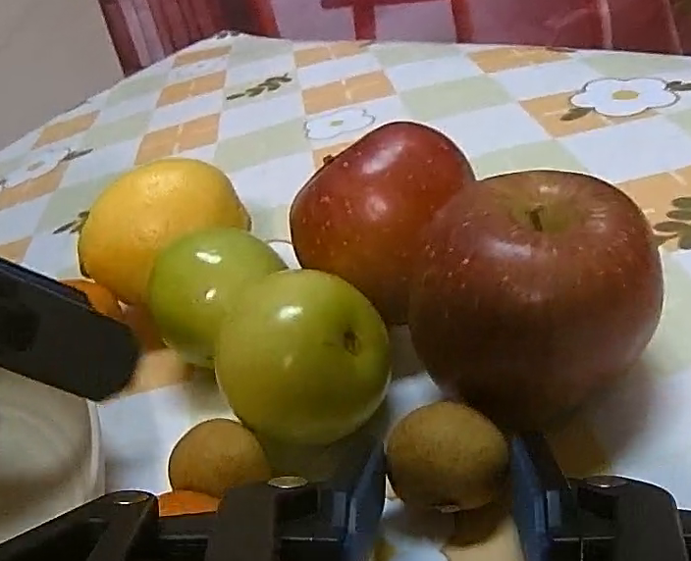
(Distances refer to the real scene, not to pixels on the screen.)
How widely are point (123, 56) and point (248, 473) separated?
32.63 inches

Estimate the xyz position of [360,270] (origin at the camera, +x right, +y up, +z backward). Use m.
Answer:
(0.004, 0.003, -0.204)

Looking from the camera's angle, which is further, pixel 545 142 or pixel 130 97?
pixel 130 97

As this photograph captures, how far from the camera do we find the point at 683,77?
35.3cm

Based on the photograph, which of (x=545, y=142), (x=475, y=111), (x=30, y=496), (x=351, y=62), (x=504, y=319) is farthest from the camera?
(x=351, y=62)

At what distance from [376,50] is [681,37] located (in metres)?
0.616

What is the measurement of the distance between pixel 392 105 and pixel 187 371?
8.69 inches

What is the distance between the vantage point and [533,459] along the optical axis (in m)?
0.126

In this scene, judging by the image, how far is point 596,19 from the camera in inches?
35.03

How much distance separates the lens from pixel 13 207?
436mm

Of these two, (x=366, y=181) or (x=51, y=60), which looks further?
(x=51, y=60)

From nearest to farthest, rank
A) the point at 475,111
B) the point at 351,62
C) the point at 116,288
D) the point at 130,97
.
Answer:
the point at 116,288
the point at 475,111
the point at 351,62
the point at 130,97

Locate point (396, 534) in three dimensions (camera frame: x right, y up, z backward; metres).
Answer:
(0.011, -0.061, -0.169)

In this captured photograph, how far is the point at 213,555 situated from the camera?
84 mm

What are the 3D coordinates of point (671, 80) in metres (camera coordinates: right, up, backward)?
(0.171, 0.107, -0.351)

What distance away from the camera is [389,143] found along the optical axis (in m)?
0.212

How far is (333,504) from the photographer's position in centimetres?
11.1

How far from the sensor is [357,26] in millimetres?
894

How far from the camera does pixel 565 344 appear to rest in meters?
0.156

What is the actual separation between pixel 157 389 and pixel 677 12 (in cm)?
91.8

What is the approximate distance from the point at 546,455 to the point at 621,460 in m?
0.053

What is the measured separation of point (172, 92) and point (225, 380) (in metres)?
0.409

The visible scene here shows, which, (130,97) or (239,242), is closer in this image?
(239,242)
